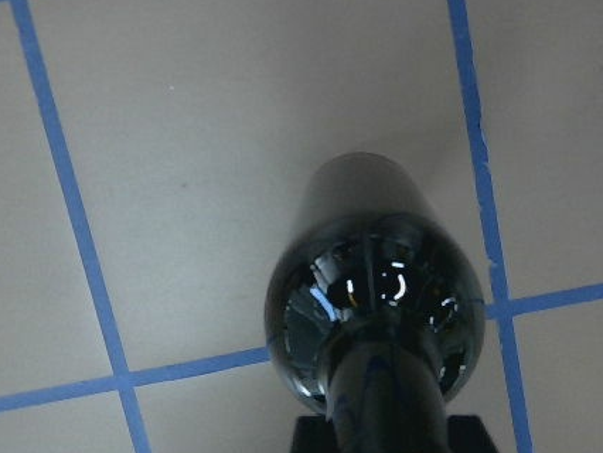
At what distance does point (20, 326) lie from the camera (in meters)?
0.417

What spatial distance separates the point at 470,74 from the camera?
0.368m

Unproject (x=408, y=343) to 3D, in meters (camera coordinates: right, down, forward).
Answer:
(0.028, 0.031, 0.173)

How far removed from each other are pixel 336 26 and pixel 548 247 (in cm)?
18.1

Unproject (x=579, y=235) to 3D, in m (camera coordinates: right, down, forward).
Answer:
(0.166, 0.006, 0.383)

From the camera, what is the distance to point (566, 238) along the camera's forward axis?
1.261ft

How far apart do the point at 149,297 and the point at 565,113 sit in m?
0.271

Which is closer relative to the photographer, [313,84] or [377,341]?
[377,341]

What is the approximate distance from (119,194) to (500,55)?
0.774 feet

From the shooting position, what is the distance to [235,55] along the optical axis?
0.374 meters

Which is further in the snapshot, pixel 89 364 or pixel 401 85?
pixel 89 364

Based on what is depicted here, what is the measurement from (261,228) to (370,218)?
19.7 cm

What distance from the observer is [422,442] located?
5.12 inches

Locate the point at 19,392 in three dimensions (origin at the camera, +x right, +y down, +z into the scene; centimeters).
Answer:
(-17.9, 10.5, 42.7)

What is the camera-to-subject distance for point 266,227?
394 millimetres

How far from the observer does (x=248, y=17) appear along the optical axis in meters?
0.369

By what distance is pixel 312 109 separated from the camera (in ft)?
1.240

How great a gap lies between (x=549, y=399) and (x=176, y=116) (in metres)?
0.288

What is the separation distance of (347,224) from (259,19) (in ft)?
0.674

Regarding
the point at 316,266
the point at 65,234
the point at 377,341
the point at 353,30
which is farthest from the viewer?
the point at 65,234

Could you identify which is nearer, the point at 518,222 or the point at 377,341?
the point at 377,341

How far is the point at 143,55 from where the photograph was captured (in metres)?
0.377

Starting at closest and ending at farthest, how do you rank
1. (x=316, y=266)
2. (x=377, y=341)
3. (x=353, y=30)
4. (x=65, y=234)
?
1. (x=377, y=341)
2. (x=316, y=266)
3. (x=353, y=30)
4. (x=65, y=234)
